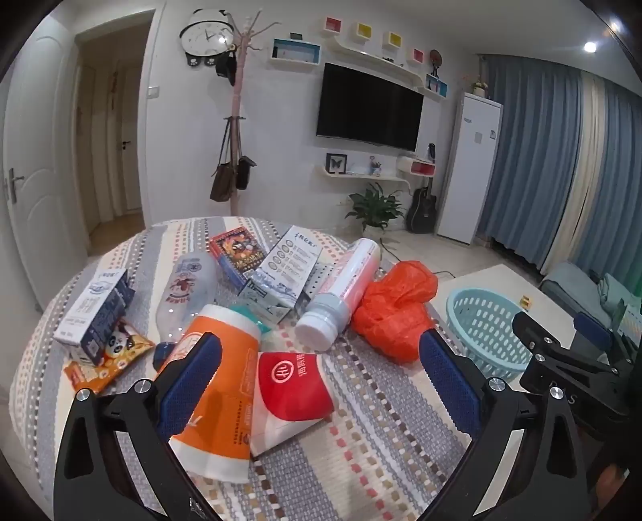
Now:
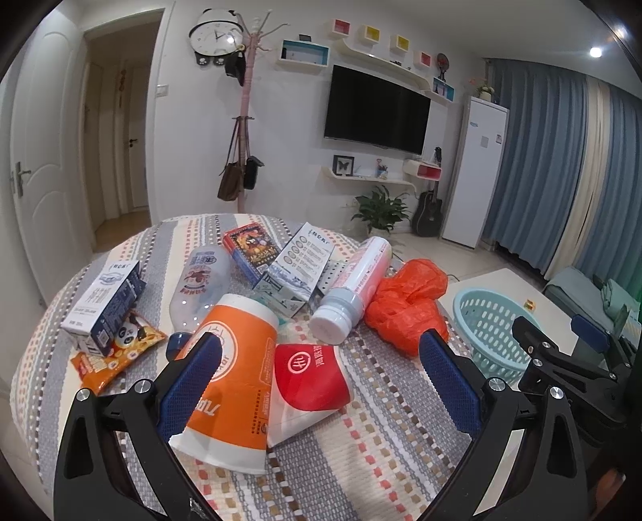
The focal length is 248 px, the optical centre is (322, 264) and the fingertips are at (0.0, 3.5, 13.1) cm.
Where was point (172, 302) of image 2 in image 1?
[159, 311]
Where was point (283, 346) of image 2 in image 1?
[267, 355]
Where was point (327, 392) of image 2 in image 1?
[310, 401]
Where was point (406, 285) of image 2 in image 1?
[394, 289]
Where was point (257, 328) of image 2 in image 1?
[236, 339]
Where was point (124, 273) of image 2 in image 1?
[112, 281]
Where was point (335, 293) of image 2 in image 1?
[320, 299]
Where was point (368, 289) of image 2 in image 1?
[355, 294]
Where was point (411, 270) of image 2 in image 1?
[400, 273]
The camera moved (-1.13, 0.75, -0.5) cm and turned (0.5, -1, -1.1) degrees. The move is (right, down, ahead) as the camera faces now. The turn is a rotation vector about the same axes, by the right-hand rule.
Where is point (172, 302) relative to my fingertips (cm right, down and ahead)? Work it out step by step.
Match in image 1: (159, 311)
Lens distortion: too large to triangulate
Depth by eye ≈ 20.8 cm
Right of the camera ≈ -14.6 cm
Down from the camera ≈ 3.7 cm
Offset = (right, down, depth) - fingertips = (-14.6, 3.7, 20.8) - (0.0, 3.5, 13.1) = (-14.6, 0.2, 7.7) cm
Between the fingers? no
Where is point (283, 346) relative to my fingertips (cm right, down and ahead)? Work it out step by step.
Match in image 1: (267, 355)
Lens distortion: too large to triangulate
Depth by eye ≈ 19.8 cm
Right of the camera ≈ -3.2 cm
Down from the camera ≈ 6.9 cm
Offset = (right, down, depth) - fingertips = (-3.2, 6.9, 19.8) - (0.0, 3.5, 13.1) = (-3.2, 3.4, 6.7) cm
Between the fingers? no
